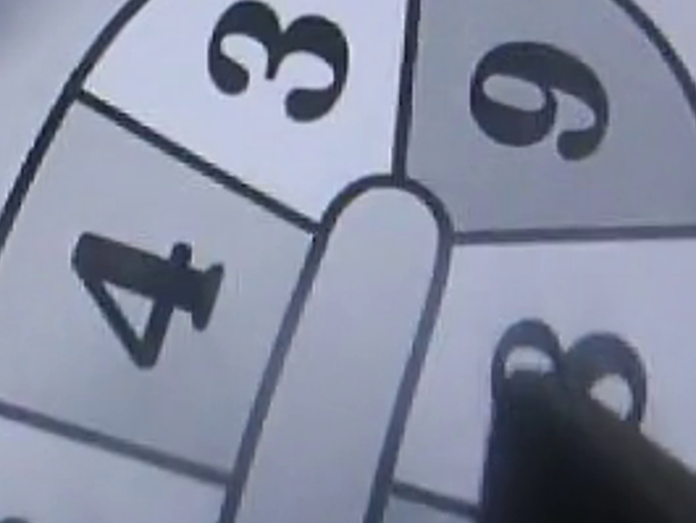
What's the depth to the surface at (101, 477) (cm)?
Estimated at 18.6 cm.
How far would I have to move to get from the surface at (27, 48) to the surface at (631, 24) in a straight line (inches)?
I get 3.8 in.
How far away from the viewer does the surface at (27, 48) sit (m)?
Around 0.198 m.
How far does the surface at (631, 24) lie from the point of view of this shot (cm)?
It's roughly 21.5 cm from the lens.
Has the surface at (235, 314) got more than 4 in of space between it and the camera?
Yes
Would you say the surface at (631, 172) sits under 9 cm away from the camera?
No
